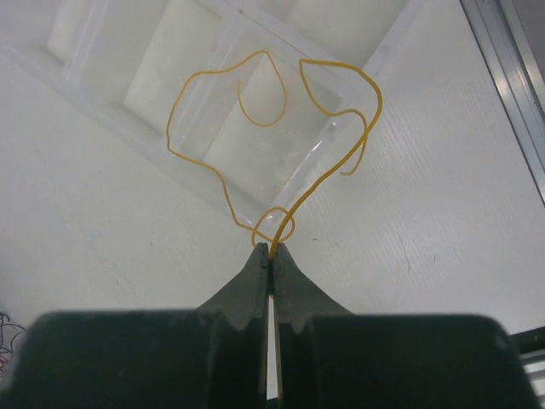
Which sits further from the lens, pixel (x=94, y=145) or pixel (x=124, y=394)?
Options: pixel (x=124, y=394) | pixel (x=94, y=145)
pixel (x=94, y=145)
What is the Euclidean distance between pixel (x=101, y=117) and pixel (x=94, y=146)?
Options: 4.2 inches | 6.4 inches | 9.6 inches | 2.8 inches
2.8 inches
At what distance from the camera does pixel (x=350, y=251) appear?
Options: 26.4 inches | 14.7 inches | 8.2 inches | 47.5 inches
14.7 inches
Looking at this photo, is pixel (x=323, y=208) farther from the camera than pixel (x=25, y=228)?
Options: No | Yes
No
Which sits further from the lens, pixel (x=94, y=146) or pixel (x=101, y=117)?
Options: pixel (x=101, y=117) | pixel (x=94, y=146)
pixel (x=94, y=146)
